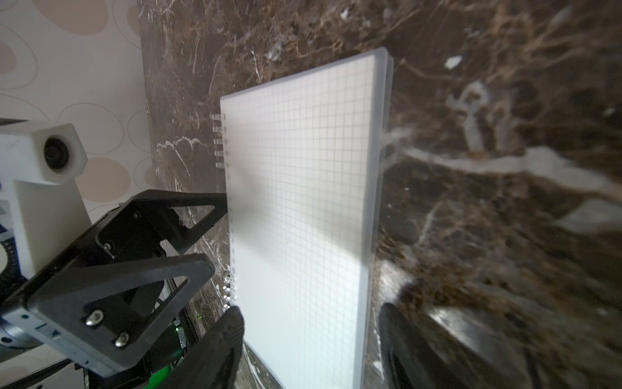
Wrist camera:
In the camera on the hand, the larger white lined notebook near <303, 124> is how much up or down from the gripper center line?
(A) down: 64 mm (B) up: 64 mm
(B) up: 64 mm
sideways offset the larger white lined notebook near <303, 124> vs gripper
Use mm.
left: 5 mm
Along the gripper's pointing direction, how far is the fingertip plane from the larger white lined notebook near <303, 124>?
(A) 66 mm (B) 120 mm (C) 36 mm (D) 218 mm
(A) 66 mm
